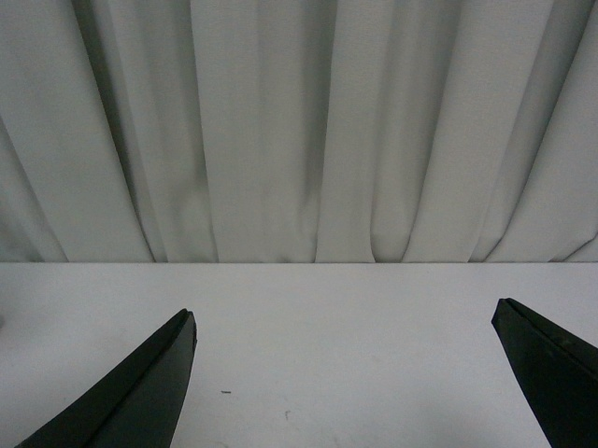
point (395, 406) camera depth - 36.4 cm.
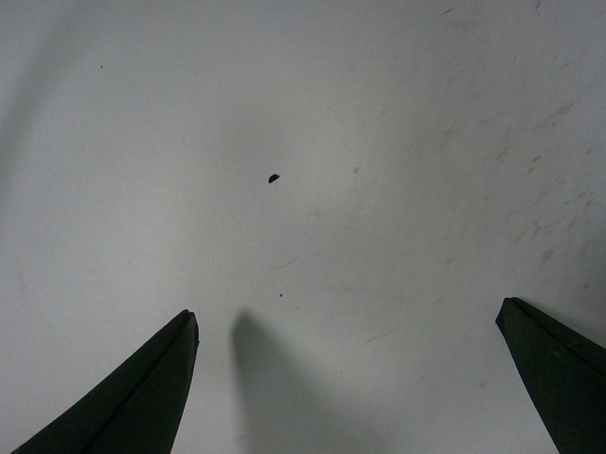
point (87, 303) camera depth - 12.1 cm.
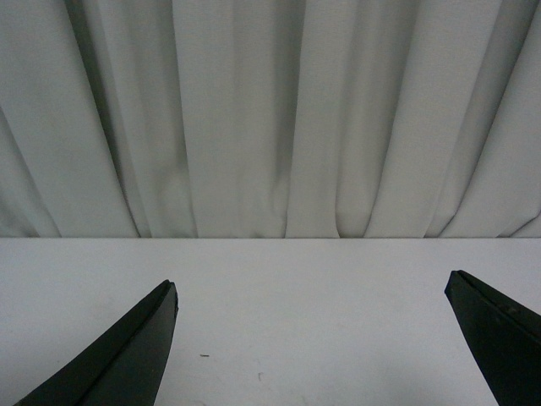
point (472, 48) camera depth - 36.6 cm.
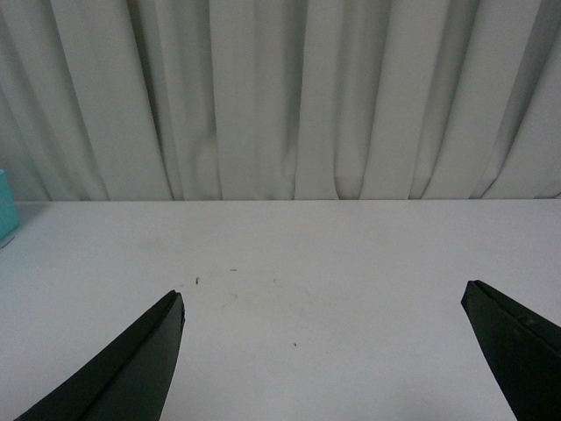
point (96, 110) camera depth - 56.9 cm.
